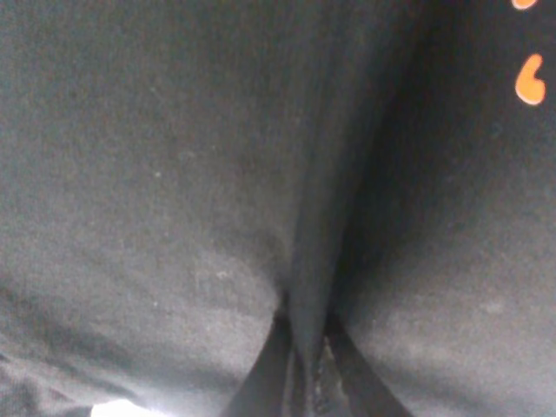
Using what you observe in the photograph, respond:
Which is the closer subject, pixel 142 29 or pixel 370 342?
pixel 142 29

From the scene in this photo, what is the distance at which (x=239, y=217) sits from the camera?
0.116 metres

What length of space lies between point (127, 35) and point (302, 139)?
37 millimetres

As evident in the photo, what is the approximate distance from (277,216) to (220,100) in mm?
29

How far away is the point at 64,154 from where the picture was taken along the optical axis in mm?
111

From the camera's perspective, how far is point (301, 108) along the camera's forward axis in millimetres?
98

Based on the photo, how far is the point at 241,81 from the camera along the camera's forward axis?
0.315ft

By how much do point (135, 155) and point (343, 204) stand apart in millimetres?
44

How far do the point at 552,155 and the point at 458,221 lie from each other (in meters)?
0.021

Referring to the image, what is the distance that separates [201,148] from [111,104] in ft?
0.062

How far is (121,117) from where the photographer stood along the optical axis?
0.104 metres

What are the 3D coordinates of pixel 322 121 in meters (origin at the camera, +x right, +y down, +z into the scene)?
(0.009, -0.016, 0.099)

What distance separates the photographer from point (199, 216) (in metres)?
0.117

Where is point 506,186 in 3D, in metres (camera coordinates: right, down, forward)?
(0.043, -0.004, 0.099)

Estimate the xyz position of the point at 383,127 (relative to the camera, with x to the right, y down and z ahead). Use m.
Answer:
(0.020, -0.014, 0.098)

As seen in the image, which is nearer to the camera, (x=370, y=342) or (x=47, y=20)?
(x=47, y=20)

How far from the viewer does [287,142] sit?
0.103 metres

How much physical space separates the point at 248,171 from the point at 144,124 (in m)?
0.023

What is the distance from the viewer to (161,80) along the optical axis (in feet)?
0.321

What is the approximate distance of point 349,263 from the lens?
0.114 metres
